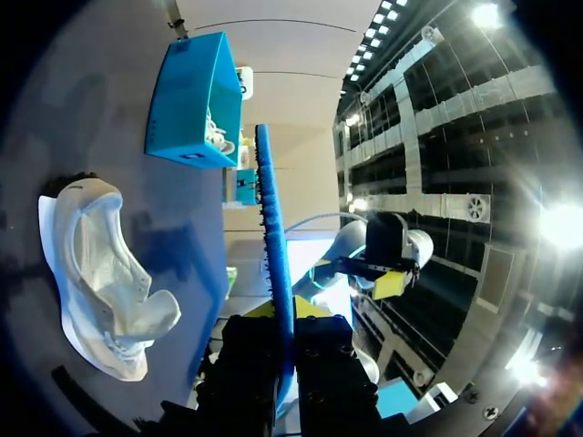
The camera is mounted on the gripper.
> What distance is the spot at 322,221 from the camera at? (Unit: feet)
8.1 ft.
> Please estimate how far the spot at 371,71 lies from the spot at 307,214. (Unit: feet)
16.8 ft.
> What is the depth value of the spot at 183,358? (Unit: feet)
1.2 ft.
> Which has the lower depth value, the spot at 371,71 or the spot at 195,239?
The spot at 195,239.
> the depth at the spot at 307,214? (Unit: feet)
8.1 ft.
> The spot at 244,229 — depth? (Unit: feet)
7.7 ft.
